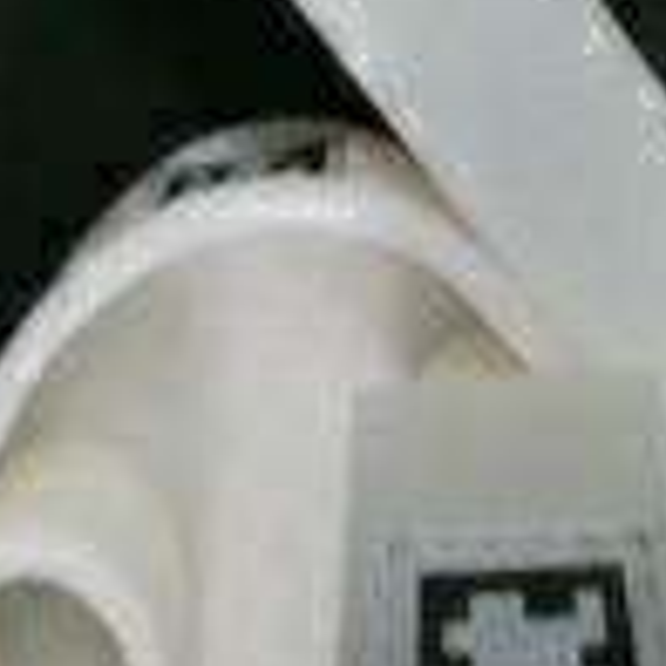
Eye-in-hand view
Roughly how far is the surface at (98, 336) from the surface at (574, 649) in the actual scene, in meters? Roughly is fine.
About 0.08 m apart.
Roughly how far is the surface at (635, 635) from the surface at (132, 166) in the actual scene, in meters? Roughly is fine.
About 0.09 m apart.
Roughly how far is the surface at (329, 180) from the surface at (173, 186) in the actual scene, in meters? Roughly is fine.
About 0.02 m apart.
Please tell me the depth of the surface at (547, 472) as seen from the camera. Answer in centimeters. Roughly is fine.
It's about 9 cm away.
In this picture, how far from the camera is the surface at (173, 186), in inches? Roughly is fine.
That's 5 in.
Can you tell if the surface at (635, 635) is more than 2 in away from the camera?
Yes.
